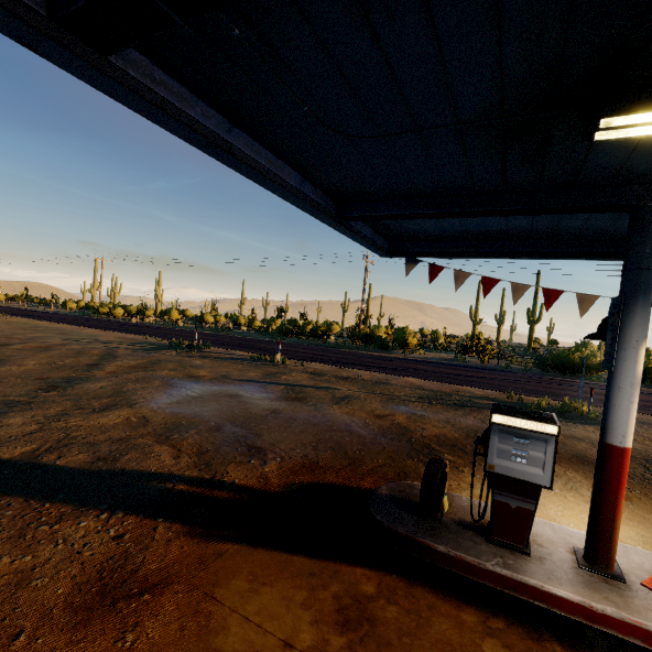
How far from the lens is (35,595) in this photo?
10.1ft

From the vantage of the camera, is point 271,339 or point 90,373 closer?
point 90,373

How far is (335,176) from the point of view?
426 cm

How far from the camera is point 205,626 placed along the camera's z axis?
2908 mm

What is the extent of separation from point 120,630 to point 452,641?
274 centimetres

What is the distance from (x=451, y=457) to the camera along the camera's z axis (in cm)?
689

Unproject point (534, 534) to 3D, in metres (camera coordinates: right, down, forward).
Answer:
(2.59, 2.59, 4.23)

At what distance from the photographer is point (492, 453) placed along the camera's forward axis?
3936mm

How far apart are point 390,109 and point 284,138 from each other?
3.69ft

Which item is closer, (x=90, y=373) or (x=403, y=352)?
(x=90, y=373)

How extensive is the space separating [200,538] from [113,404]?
6070 mm

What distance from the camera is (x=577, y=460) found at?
718 cm

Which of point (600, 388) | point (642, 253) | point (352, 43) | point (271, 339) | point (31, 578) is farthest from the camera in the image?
point (271, 339)

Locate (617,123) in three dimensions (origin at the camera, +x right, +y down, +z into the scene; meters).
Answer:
(1.94, -1.34, 2.32)

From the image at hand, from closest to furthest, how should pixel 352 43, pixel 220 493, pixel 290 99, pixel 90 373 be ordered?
pixel 352 43
pixel 290 99
pixel 220 493
pixel 90 373

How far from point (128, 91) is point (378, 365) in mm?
17256

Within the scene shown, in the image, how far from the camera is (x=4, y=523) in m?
3.93

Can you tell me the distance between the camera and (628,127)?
97.8 inches

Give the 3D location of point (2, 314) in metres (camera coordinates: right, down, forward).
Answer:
(-29.64, -0.99, 33.29)

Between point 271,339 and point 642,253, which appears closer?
point 642,253

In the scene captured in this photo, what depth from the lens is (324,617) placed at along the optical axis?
304 cm

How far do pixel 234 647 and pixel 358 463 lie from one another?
3950 millimetres

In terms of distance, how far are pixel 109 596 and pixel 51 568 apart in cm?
75
